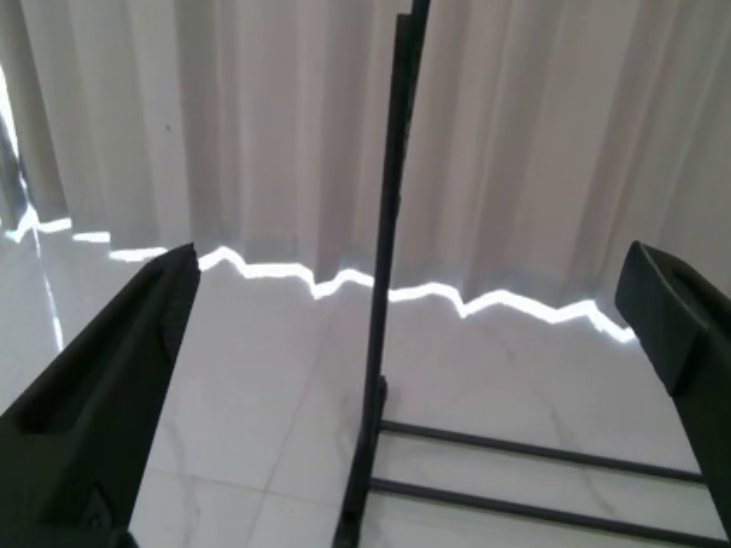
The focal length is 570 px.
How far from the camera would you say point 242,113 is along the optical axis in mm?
1210

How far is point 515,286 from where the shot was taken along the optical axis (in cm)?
130.5

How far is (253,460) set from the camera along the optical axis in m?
1.013

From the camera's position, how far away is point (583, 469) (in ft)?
3.440

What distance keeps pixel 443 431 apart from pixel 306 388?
0.293m

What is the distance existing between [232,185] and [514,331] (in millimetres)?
745

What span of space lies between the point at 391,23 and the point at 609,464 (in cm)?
94.9

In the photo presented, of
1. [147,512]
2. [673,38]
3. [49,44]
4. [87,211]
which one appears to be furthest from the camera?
[87,211]

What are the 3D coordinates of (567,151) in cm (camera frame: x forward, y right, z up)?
(115.3, 41.5, 25.2)

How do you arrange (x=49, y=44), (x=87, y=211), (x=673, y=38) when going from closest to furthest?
(x=673, y=38) < (x=49, y=44) < (x=87, y=211)

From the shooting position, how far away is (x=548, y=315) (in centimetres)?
135.3

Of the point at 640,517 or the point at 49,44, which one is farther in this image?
the point at 49,44

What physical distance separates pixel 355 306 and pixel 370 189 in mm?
300

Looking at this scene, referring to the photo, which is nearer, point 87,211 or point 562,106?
point 562,106

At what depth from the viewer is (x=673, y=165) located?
1.136 m

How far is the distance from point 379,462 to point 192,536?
0.342 metres

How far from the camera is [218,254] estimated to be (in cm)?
141.7

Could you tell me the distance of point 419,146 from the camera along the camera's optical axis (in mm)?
1200

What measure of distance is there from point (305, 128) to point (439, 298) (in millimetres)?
543

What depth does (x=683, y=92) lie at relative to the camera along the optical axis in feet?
3.523

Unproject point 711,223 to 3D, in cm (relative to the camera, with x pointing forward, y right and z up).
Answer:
(115.4, 71.4, 10.4)

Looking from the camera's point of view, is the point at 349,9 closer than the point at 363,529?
No

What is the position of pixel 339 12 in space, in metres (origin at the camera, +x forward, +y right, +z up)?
(1.092, -0.050, 0.508)
